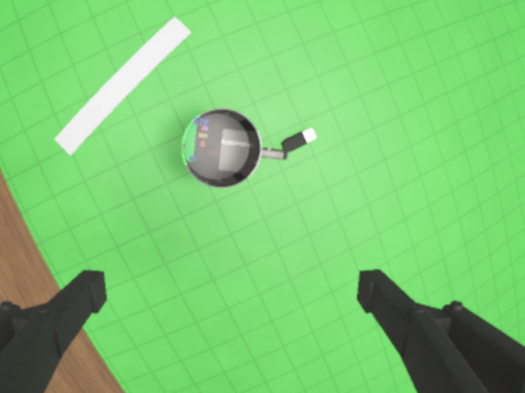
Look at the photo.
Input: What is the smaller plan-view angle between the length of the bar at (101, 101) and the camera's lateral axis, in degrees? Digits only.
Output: 44
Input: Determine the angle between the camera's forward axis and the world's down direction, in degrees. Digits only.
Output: 14
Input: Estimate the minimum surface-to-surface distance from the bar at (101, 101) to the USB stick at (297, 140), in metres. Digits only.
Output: 0.151
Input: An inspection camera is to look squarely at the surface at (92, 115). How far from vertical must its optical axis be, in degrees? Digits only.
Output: 0
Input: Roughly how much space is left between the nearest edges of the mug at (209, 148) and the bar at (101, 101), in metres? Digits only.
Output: 0.070
